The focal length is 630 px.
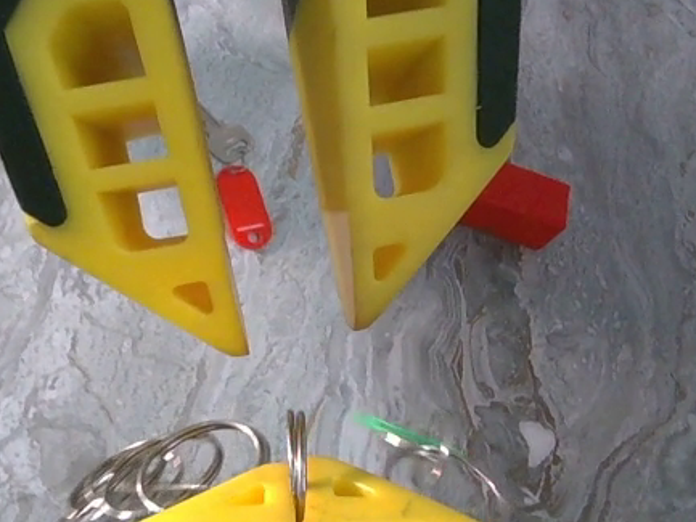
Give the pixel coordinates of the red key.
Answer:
(241, 211)

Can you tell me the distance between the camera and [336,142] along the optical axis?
0.093 metres

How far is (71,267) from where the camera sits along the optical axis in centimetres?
29.4

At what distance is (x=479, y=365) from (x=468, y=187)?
0.245 meters

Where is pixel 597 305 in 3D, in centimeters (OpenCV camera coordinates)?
(13.7, 2.5, 35.9)

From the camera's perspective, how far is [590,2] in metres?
0.465

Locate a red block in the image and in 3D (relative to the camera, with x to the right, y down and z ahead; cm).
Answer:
(519, 203), at (8.9, -3.0, 33.7)

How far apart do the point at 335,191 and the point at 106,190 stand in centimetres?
3.6

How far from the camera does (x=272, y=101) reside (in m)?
0.362

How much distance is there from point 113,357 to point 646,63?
0.402m

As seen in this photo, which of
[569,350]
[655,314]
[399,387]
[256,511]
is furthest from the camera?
[655,314]

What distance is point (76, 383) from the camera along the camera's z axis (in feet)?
0.898

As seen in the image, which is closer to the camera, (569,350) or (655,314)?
(569,350)

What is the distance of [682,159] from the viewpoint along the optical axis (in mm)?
421

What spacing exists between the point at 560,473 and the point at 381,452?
0.090m

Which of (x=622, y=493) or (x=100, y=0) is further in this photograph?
(x=622, y=493)

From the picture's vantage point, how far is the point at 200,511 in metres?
0.074

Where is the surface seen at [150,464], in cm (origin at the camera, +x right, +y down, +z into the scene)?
(-8.6, 8.9, 26.8)

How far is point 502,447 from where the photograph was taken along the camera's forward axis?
12.28 inches
